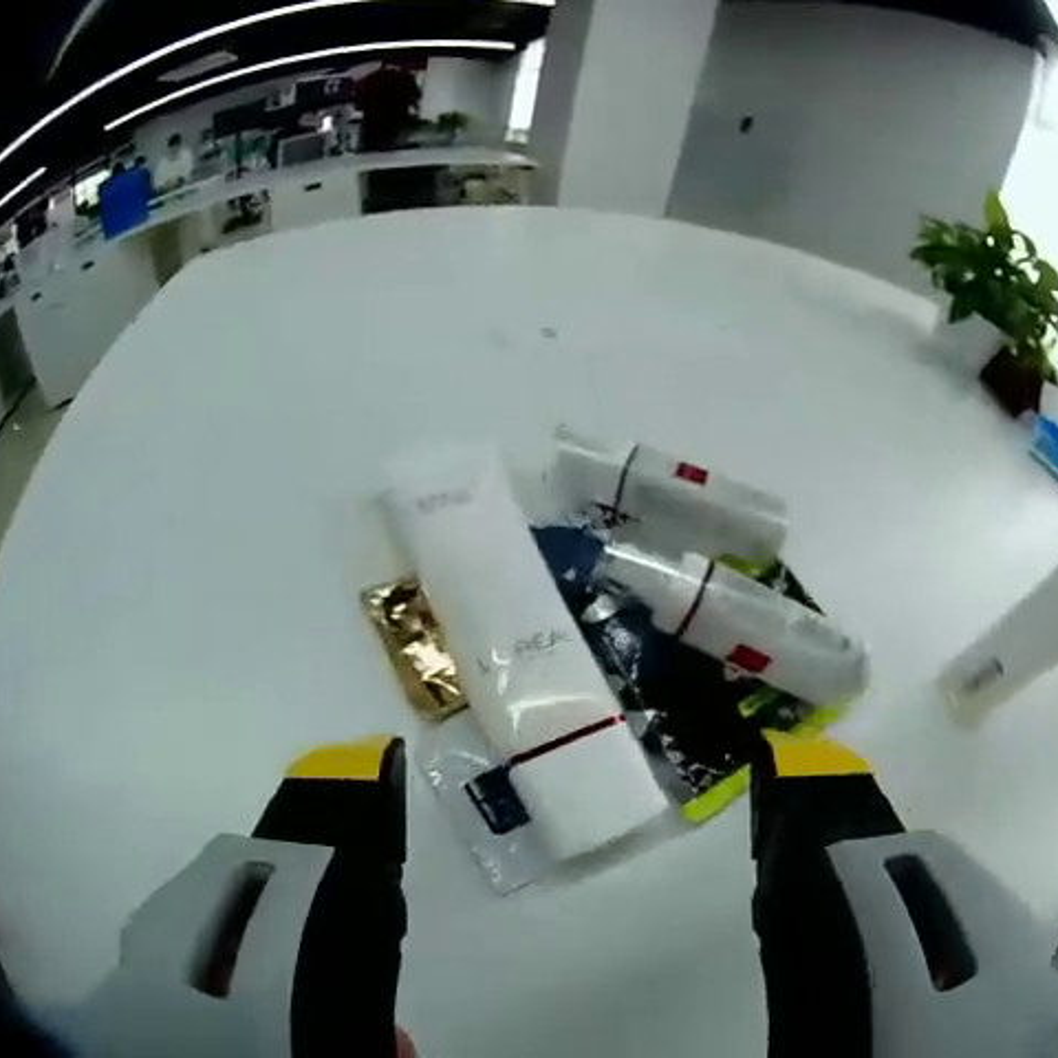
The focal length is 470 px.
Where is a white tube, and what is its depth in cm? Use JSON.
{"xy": [543, 699], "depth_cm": 13.8}
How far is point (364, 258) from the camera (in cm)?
44.7
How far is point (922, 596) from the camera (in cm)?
22.7
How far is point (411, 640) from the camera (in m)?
0.17
